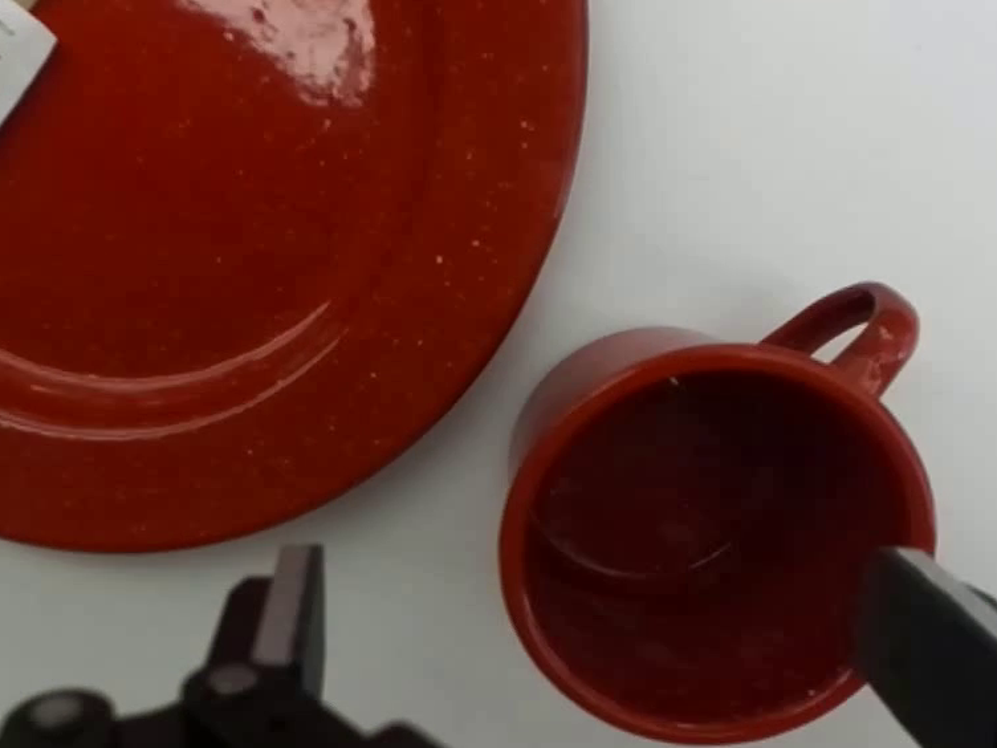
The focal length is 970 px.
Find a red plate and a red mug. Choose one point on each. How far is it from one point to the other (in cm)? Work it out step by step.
Red plate: pixel (121, 329), depth: about 28.9 cm
Red mug: pixel (716, 488), depth: about 29.0 cm
Offset across the image: about 18.4 cm
Depth offset = 29.0 - 28.9 = 0.1 cm
Total distance = sqrt(offset across the image^2 + depth offset^2) = sqrt(18.4^2 + 0.1^2) = 18.4 cm
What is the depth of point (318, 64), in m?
0.265
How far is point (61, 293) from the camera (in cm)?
28.7
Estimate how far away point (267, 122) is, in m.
0.270
